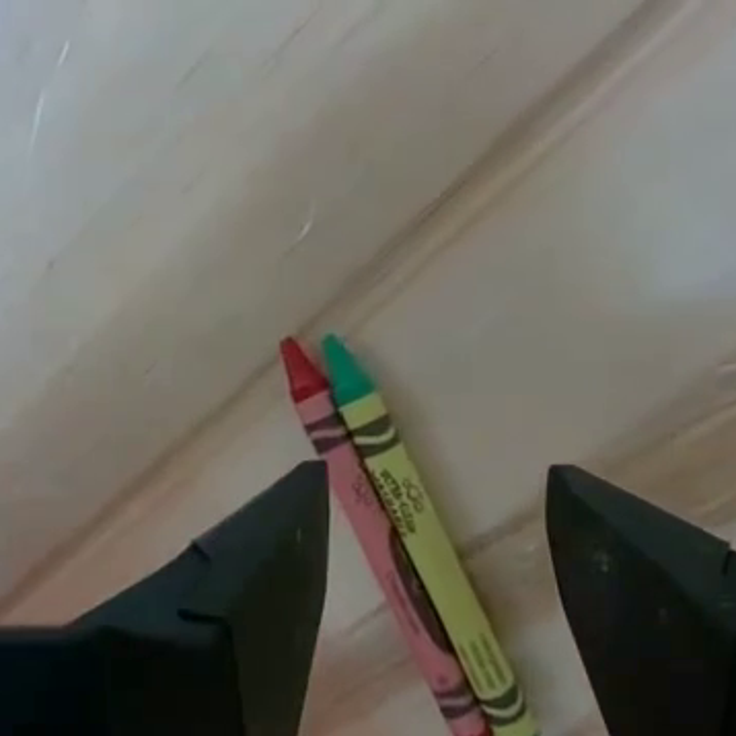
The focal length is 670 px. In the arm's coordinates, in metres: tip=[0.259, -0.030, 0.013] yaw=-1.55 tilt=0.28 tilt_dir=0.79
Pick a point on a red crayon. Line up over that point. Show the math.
Red crayon: at (385, 556)
Where the gripper would land: (455, 454)
Offset right in the image ≈ -0.012 m
Offset up in the image ≈ -0.021 m
Image right, in the arm's axes = (cos(yaw), sin(yaw)) = (cos(-1.55), sin(-1.55)) = (0.021, -1.000)
Image up, in the arm's axes = (-sin(yaw), cos(yaw)) = (1.000, 0.021)
Move = offset right × image right + offset up × image up = -0.012 × (0.021, -1.000) + (-0.021) × (1.000, 0.021) = (-0.021, 0.012) m
Goal = tip + move = (0.259, -0.030) + (-0.021, 0.012) = (0.238, -0.018) m
Length of the move = √((-0.021)² + 0.012²) = 0.024 m
Lined up to begin with (within 0.02 m)? 0.024 ≥ 0.02, so no
